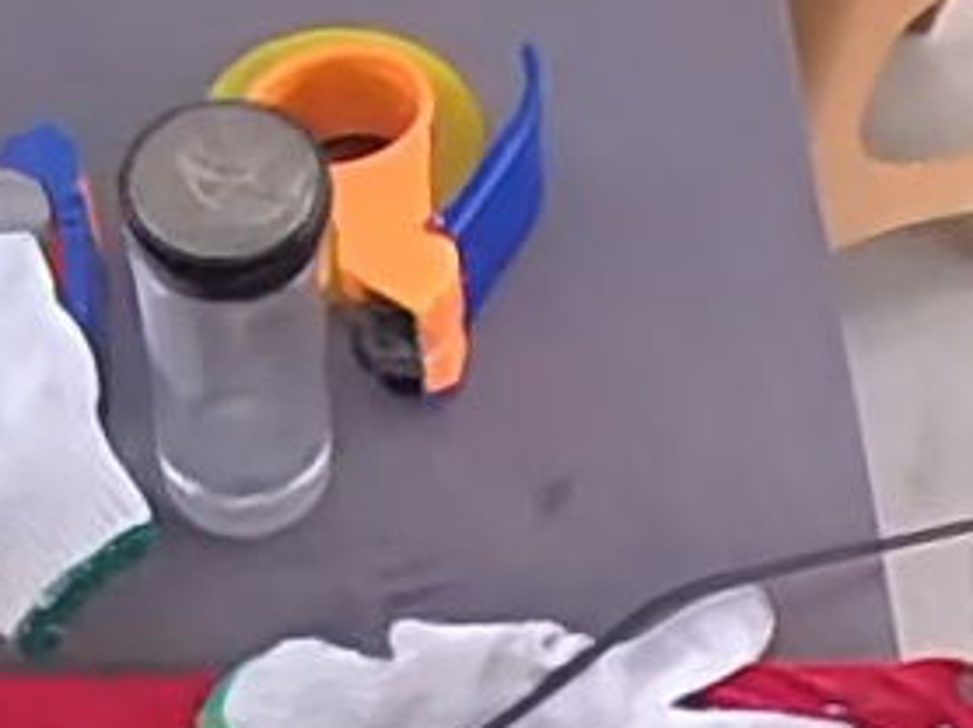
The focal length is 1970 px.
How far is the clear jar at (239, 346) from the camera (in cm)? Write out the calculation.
Opposite edges: (222, 98), (228, 539)
Actual span ~ 15.4 cm
Span in pixels = sqrt((228 - 222)**2 + (539 - 98)**2) = 441 px
Distance from the camera = focal length * actual span / span in pixels = 1970 * 15.4 / 441 = 68.8 cm
